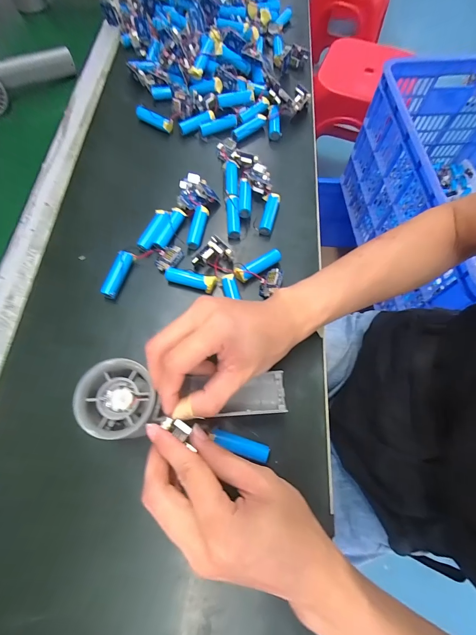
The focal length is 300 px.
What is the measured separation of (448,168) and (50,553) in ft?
3.80

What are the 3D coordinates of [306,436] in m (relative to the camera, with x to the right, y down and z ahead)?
(0.062, 0.107, 0.268)

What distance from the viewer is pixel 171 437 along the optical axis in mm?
204

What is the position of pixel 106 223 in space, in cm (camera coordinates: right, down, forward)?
(-15.4, -11.0, 35.0)

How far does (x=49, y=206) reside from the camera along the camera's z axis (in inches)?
13.67

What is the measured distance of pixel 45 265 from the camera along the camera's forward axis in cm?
32.0

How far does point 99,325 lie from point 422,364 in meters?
0.38

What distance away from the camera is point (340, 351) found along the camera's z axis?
0.45 meters

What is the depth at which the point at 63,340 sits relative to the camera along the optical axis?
0.978ft

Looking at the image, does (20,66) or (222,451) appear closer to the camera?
(222,451)

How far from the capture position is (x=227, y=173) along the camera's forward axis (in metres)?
0.37

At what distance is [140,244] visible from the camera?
320 mm

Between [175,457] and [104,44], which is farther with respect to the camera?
[104,44]

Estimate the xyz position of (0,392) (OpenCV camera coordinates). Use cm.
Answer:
(-21.6, 6.9, 27.1)

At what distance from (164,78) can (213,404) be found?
1.444ft

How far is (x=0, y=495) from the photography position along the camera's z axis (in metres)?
0.25

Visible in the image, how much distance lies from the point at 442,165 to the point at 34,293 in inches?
41.71

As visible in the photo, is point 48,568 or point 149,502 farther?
point 48,568

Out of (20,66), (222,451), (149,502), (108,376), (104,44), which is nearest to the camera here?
(149,502)

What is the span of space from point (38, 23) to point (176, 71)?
1.103 feet

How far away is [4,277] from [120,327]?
133mm

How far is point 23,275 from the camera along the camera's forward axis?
1.036ft

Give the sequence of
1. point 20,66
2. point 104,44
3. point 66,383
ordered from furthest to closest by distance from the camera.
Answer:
1. point 104,44
2. point 20,66
3. point 66,383
